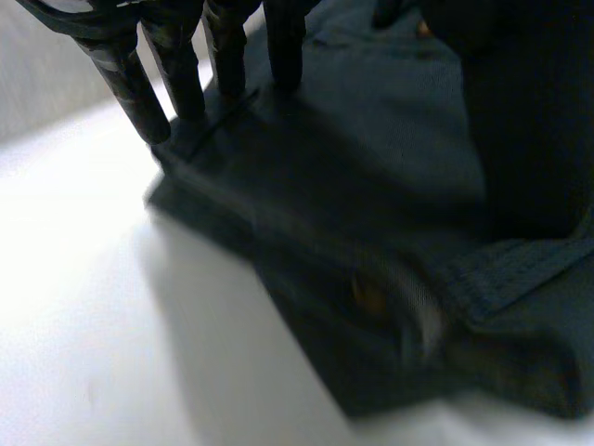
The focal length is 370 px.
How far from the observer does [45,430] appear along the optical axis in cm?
19.0

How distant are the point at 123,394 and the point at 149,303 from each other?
0.068 meters

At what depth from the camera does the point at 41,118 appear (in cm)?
50.8

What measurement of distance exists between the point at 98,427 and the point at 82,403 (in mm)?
25

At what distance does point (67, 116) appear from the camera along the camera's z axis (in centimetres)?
52.1

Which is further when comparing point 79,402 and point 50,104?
point 50,104

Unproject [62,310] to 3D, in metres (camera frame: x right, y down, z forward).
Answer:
(-0.176, 0.064, 0.271)

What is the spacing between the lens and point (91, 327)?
248 millimetres

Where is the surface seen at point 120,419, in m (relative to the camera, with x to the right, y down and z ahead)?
(-0.089, 0.097, 0.181)

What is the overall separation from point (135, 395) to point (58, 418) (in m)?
0.044

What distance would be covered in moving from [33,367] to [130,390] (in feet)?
0.299

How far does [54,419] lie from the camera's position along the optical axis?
19.4cm

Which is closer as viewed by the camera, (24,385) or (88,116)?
(24,385)

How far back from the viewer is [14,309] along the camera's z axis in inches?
11.36

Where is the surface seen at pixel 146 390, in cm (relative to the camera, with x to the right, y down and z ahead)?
(-8.1, 8.8, 19.2)

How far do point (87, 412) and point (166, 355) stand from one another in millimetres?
47

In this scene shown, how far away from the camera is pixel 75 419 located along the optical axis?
0.622 feet

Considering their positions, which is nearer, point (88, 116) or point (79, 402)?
point (79, 402)

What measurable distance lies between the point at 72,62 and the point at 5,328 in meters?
0.394

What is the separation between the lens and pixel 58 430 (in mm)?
187

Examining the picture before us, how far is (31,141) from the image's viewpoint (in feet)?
1.676
